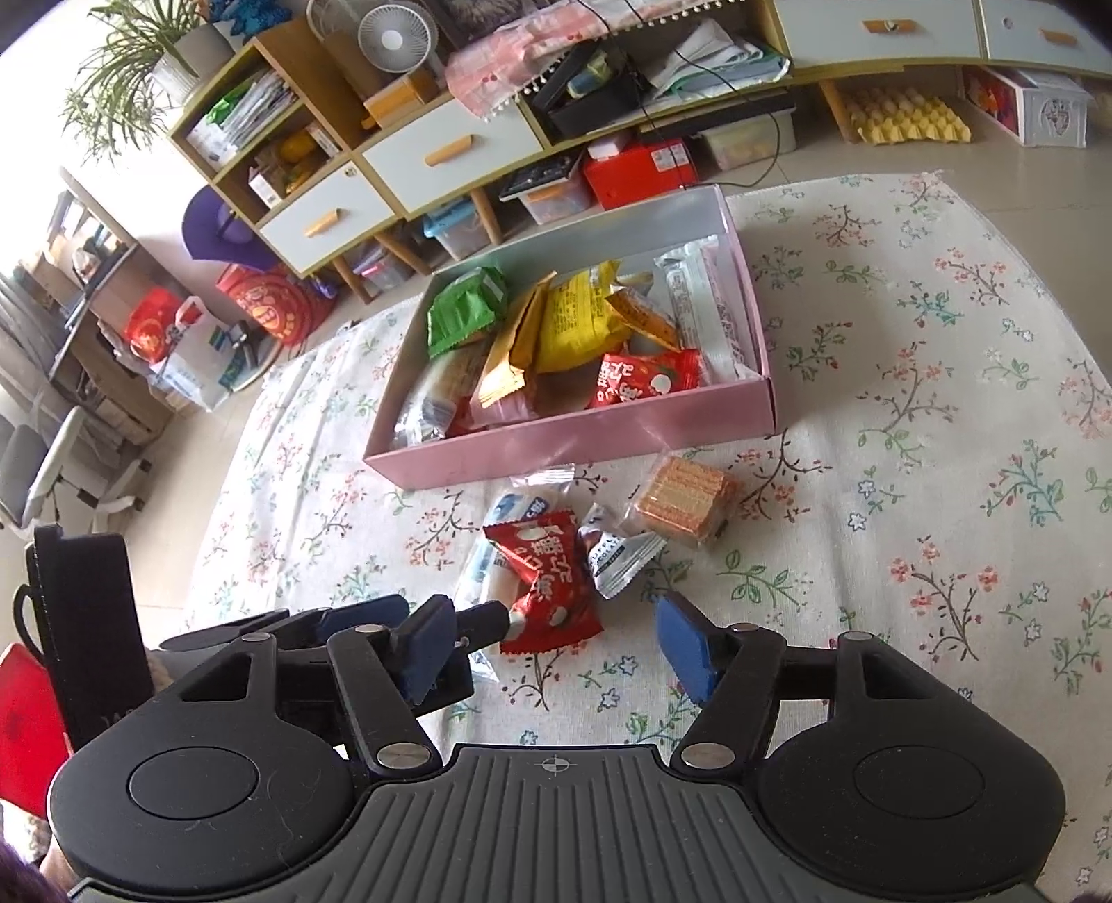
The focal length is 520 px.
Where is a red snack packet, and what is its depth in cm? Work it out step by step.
Pixel: (554, 615)
Opposite edges: (526, 520), (553, 649)
Span in the image = √((553 - 526)² + (649 - 520)²) = 132 px
True span ≈ 6.4 cm
Distance = focal length · true span / span in the image = 520 · 6.4 / 132 = 25.2 cm
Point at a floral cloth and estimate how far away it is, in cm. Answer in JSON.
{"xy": [928, 503], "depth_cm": 20.0}
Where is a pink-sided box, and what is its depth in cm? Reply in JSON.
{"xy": [739, 409], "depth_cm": 24.5}
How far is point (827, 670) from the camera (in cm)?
7.5
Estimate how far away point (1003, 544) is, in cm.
17.1
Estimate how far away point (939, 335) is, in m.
0.23
